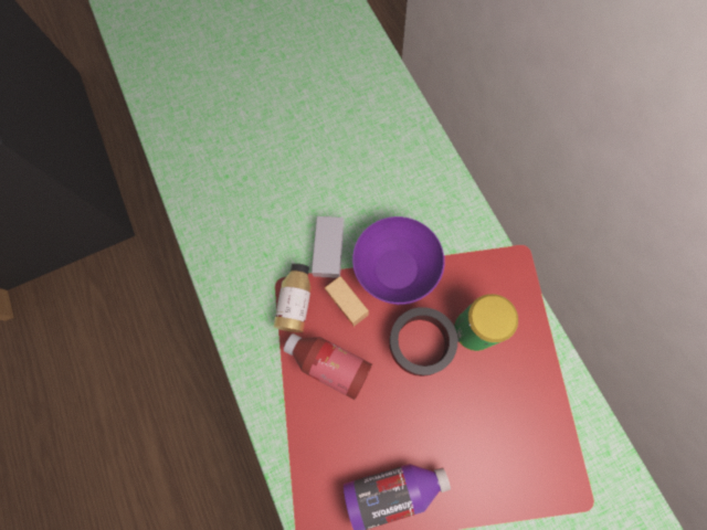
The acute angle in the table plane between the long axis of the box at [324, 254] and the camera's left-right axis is 86°.
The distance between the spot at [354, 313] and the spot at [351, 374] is 9.6 centimeters.
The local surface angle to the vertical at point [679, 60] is 0°.
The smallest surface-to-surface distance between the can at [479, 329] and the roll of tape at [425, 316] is 0.6 centimeters.
